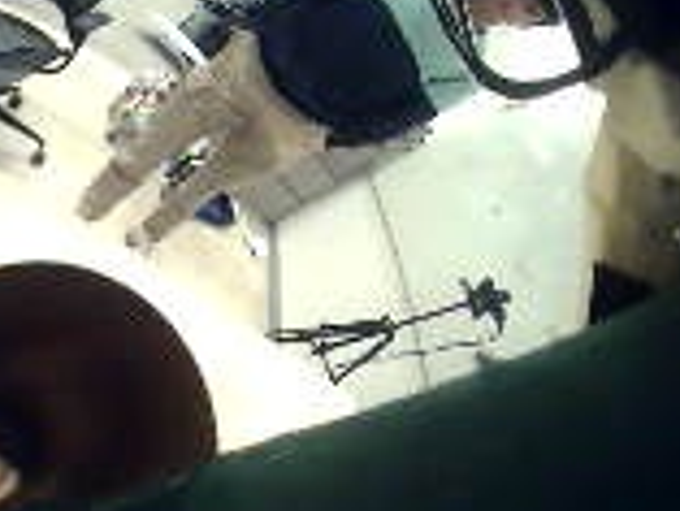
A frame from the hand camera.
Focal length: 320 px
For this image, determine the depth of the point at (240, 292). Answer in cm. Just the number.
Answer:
179
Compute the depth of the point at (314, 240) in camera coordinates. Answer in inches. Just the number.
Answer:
85
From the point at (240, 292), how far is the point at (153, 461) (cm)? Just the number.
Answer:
177
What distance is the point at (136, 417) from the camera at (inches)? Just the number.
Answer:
4
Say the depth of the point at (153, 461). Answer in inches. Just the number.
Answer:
4
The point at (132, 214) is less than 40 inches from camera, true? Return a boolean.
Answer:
false
